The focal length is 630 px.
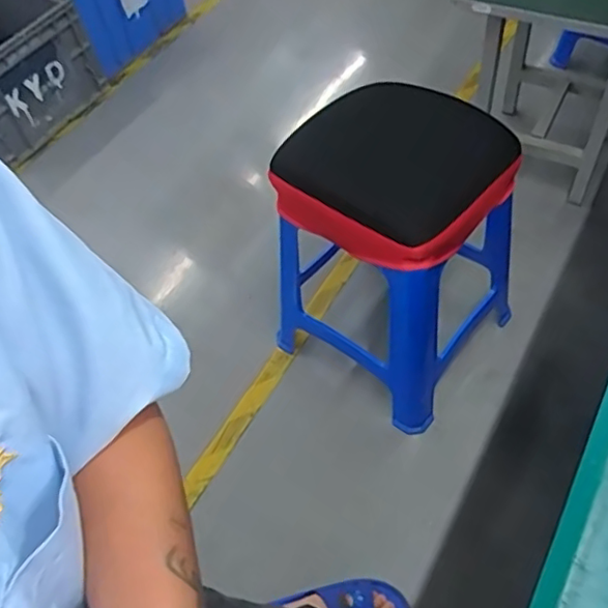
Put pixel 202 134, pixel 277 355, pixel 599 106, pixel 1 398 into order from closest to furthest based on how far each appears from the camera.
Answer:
pixel 1 398
pixel 277 355
pixel 599 106
pixel 202 134

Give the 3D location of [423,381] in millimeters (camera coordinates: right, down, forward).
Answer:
(196, 127, 1017)

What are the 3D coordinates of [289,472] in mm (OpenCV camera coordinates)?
(-25, 305, 1144)

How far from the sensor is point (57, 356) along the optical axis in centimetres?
33.8

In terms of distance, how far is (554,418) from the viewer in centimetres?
104.9

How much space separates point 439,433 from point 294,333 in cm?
33.5

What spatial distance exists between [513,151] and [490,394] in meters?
0.46

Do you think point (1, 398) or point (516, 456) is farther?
point (516, 456)

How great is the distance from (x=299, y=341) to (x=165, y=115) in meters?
0.97

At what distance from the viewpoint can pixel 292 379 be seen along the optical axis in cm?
122.7

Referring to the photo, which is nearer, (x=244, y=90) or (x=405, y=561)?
(x=405, y=561)

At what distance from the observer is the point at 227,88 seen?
1872 millimetres

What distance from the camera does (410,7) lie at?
1.81 meters

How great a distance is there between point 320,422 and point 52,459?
35.08 inches

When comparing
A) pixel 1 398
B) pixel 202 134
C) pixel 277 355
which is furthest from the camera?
pixel 202 134

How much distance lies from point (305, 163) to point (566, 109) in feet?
2.82

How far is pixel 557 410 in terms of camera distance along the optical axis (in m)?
1.06

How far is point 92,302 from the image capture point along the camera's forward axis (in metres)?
0.34

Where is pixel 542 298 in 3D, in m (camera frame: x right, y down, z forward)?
(0.496, -0.011, 1.272)

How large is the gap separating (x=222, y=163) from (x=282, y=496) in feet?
3.61

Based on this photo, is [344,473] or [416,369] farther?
[344,473]

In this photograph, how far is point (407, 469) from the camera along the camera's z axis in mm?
1112

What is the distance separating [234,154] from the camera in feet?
6.17
